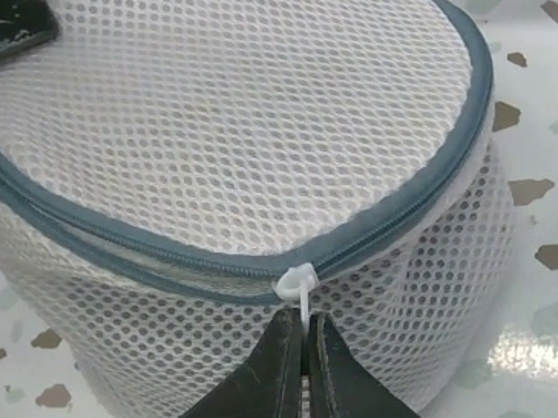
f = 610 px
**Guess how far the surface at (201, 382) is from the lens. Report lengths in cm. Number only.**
17.7

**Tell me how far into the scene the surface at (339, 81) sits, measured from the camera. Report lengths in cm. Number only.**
18.0

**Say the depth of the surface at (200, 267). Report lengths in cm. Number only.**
14.8

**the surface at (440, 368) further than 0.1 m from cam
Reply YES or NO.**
YES.

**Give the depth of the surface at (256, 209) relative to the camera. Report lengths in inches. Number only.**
6.1

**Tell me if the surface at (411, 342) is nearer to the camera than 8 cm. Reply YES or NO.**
NO.

